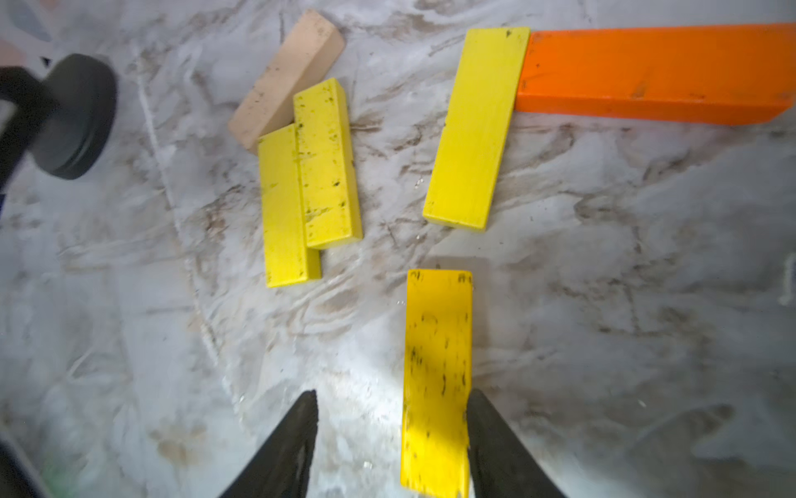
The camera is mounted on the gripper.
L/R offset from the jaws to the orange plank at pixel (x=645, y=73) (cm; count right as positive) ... 10.0
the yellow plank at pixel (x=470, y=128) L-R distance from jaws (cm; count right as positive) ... 3.5
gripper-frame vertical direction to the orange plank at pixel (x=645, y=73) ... up
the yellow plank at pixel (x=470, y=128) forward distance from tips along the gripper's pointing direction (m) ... 0.078
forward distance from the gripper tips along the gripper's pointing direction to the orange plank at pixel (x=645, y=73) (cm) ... 6.7
